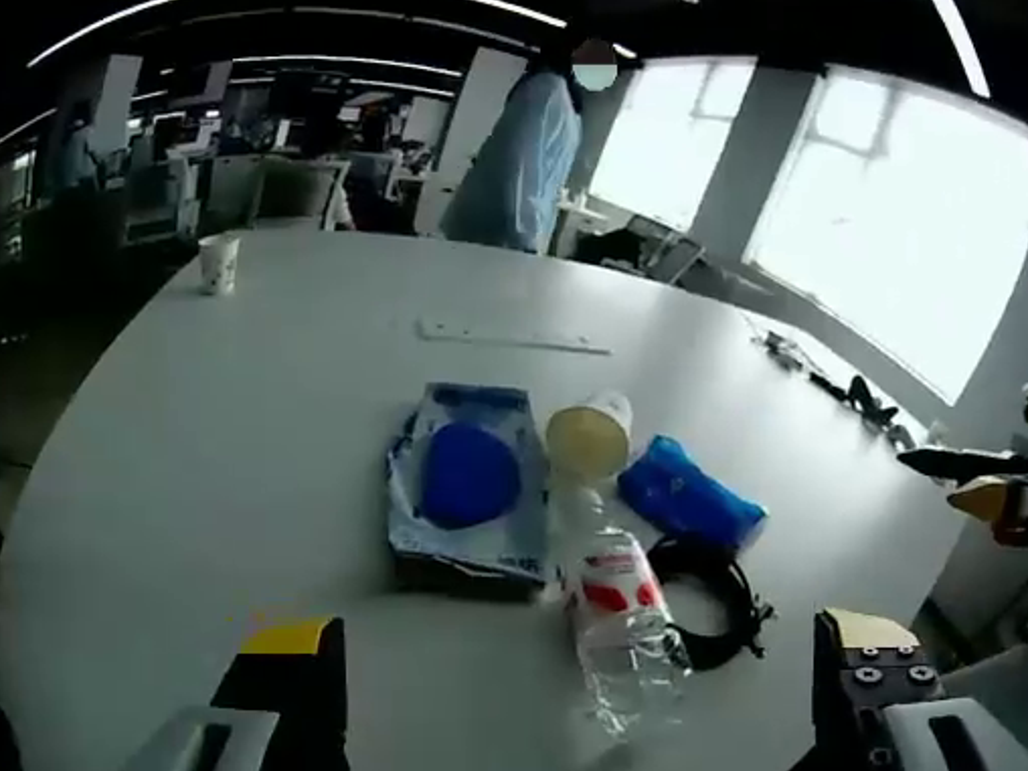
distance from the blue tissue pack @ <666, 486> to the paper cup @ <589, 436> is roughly 3.5 inches
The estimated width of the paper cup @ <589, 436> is 2.9 inches.
